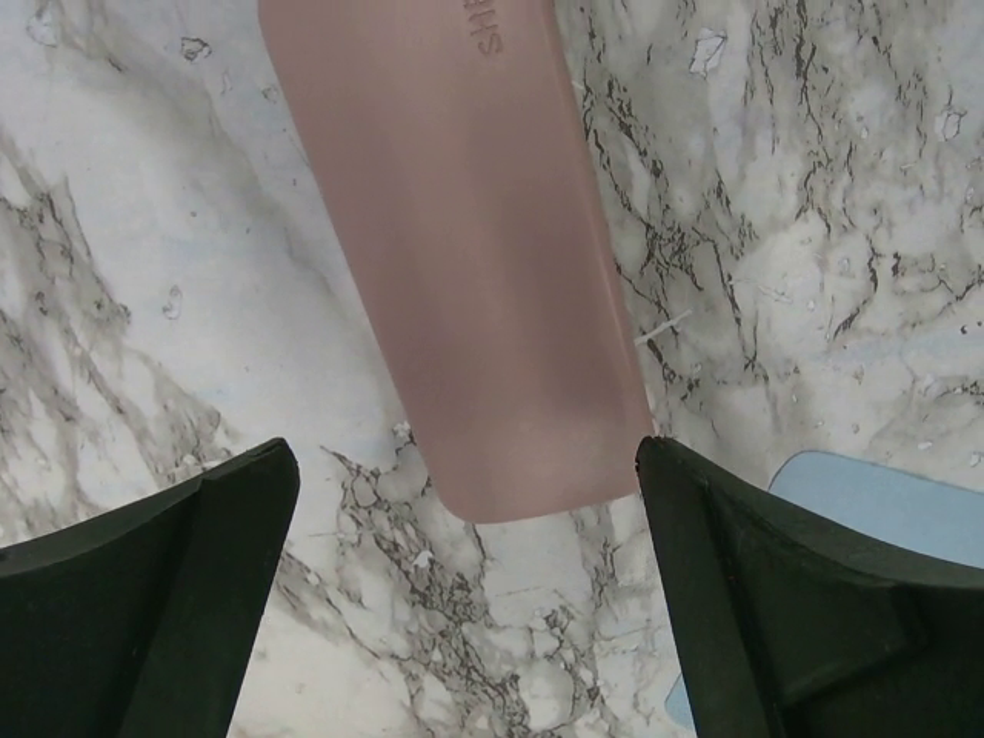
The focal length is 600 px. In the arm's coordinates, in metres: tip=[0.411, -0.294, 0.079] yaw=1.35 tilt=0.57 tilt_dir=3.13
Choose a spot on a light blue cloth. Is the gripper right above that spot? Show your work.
Light blue cloth: at (917, 514)
Going straight down, the gripper lands at: (483, 413)
Error right in the image ≈ 0.146 m
Error up in the image ≈ -0.046 m
Image right, in the arm's axes = (cos(yaw), sin(yaw)) = (cos(1.35), sin(1.35)) = (0.219, 0.976)
Image up, in the arm's axes = (-sin(yaw), cos(yaw)) = (-0.976, 0.219)
Move = error right × image right + error up × image up = 0.146 × (0.219, 0.976) + (-0.046) × (-0.976, 0.219) = (0.077, 0.132) m
New position = tip + move = (0.411, -0.294) + (0.077, 0.132) = (0.488, -0.162) m
Length of the move = √(0.077² + 0.132²) = 0.153 m
Lined up (within 0.02 m)? 0.153 ≥ 0.02, so no
